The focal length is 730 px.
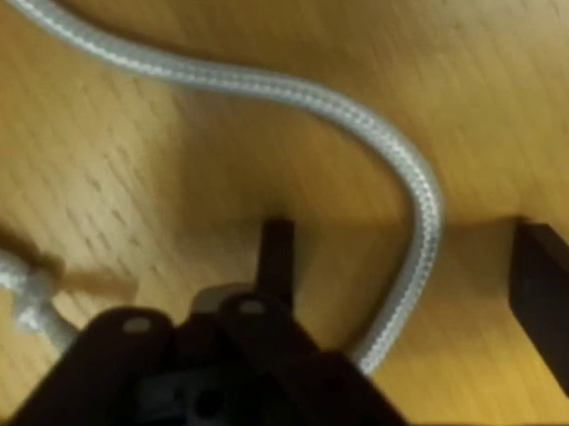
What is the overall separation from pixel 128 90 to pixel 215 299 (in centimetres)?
5.0

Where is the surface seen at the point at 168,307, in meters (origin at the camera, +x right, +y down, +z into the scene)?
(-0.028, 0.023, 0.176)

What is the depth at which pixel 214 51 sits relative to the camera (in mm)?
155

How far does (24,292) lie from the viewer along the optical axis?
0.539ft

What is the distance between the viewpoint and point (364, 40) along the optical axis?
15.6 cm

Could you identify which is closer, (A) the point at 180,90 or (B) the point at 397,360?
(A) the point at 180,90

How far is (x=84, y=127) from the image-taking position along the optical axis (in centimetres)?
15.9

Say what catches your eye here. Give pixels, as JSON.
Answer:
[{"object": "rope", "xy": [427, 228]}]

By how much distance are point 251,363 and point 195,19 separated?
0.08m

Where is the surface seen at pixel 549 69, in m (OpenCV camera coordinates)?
(0.059, -0.032, 0.160)

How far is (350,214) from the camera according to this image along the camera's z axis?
0.559ft

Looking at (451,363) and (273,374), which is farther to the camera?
(451,363)

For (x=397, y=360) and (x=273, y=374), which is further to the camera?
(x=397, y=360)

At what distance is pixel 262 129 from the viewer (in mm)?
162

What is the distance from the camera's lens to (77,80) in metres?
0.15

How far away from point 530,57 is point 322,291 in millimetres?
72

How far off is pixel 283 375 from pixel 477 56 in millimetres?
92

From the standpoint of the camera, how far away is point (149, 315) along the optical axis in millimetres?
119
